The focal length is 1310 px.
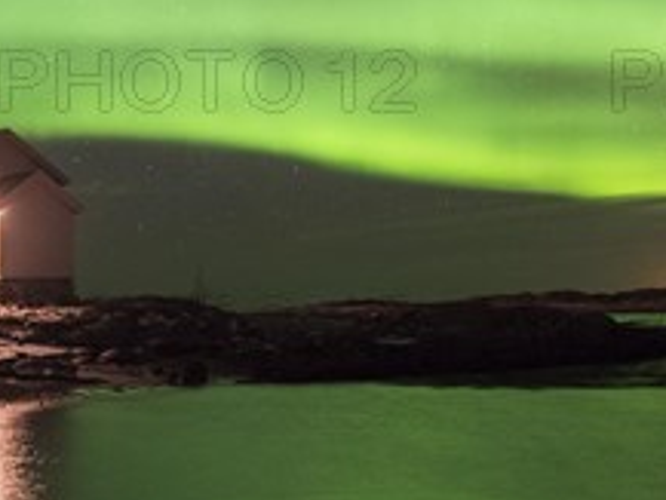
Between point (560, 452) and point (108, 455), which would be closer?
point (108, 455)

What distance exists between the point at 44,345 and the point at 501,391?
14587 millimetres

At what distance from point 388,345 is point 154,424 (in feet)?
93.9

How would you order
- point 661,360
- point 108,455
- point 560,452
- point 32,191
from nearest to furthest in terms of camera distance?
point 108,455, point 560,452, point 32,191, point 661,360

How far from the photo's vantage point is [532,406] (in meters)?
37.9

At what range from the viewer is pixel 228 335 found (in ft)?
170

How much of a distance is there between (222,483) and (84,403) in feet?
29.6

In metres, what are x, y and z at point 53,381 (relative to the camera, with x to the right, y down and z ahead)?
(-6.64, 3.13, 31.30)

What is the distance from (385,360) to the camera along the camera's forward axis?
49.7m

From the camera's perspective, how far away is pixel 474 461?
25.5 metres

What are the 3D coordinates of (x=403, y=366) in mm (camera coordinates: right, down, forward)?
(2600, 4309, 49249)

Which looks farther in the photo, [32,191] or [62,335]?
[32,191]

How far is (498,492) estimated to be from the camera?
22.1 m

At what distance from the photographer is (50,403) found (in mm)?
28287

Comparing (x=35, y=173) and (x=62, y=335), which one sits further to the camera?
(x=35, y=173)

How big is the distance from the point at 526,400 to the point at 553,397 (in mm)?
1735

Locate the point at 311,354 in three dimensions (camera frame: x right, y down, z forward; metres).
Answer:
(-0.79, 3.72, 47.36)

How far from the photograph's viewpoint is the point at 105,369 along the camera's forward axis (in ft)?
121

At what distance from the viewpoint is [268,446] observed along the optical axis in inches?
1010

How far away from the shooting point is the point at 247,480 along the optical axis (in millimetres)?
21282

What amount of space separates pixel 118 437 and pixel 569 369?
34723 millimetres

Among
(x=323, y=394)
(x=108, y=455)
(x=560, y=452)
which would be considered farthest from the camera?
(x=323, y=394)

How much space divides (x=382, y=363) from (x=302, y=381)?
7.91 m
